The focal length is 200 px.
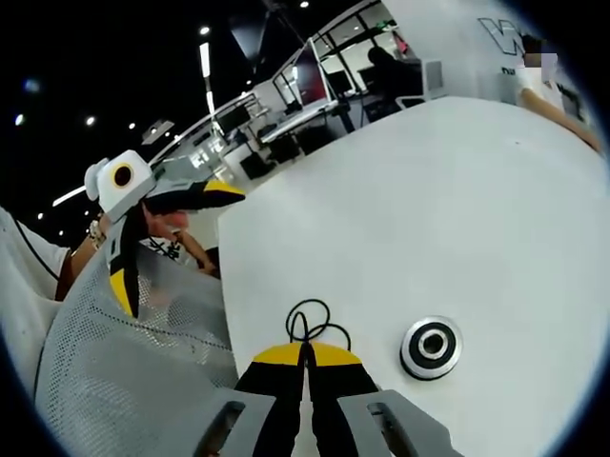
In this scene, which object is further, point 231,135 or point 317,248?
point 231,135

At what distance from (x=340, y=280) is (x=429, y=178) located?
19.6 centimetres

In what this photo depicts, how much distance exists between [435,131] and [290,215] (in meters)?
0.390

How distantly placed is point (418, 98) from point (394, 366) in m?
1.803

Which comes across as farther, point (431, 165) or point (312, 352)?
point (431, 165)

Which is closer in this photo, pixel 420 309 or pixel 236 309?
pixel 420 309

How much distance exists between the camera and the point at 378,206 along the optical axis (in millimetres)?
244

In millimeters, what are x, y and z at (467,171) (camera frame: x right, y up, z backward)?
(232, 104, -210)

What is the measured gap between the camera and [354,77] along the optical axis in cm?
265.1

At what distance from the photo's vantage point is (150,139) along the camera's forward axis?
3.122 metres

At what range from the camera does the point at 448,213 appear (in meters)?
0.181

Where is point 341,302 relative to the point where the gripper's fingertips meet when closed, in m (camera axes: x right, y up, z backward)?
(0.026, 0.010, -0.046)

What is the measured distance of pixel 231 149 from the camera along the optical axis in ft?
10.972

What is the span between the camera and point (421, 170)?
25.8cm

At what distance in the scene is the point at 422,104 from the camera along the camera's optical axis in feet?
1.927

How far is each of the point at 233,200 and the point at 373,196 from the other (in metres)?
0.182

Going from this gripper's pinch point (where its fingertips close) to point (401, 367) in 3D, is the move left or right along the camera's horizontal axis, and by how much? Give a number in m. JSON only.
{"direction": "right", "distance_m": 0.061}

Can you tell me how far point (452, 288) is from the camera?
12.9 centimetres

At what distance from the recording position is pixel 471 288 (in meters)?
0.118

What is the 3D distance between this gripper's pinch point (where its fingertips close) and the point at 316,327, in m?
0.039

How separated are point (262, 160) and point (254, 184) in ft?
1.691

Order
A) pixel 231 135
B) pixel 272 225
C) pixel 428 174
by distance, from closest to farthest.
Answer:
1. pixel 428 174
2. pixel 272 225
3. pixel 231 135

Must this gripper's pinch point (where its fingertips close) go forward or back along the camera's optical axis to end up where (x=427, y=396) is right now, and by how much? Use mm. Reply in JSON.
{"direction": "back", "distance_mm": 41}

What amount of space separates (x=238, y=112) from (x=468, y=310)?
3.677 m

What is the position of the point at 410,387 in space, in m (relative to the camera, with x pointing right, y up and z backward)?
(0.068, -0.095, -0.095)

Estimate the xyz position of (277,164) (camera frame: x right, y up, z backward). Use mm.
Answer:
(-531, 1436, -3411)

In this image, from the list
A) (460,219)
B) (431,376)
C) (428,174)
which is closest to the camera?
(431,376)
